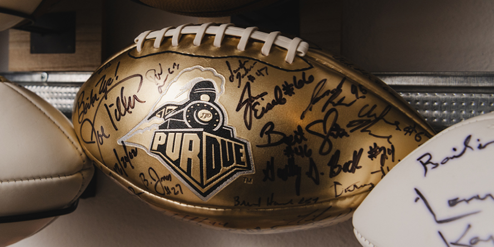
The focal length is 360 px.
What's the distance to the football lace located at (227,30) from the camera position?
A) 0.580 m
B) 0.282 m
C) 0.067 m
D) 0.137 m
B
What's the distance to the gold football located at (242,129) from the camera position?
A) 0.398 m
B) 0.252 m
B
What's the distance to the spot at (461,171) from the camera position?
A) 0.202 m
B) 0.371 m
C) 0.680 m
A
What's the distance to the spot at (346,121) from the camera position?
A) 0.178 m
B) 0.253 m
B
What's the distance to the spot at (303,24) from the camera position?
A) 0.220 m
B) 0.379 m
B
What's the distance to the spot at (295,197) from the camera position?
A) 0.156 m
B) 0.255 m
B
